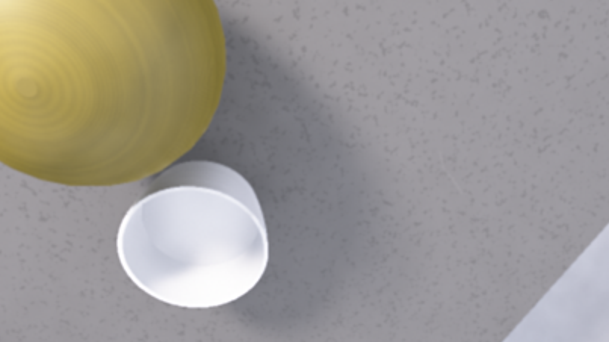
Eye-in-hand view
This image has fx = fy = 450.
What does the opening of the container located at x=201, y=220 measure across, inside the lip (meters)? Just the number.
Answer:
0.05
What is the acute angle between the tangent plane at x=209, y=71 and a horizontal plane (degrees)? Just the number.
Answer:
68
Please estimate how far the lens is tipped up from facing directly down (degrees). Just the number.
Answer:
26
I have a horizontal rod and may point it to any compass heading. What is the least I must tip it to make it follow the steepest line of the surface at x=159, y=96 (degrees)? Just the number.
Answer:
38
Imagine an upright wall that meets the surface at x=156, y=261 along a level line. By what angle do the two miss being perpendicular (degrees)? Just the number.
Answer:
82
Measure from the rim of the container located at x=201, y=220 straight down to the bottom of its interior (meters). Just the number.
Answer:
0.02
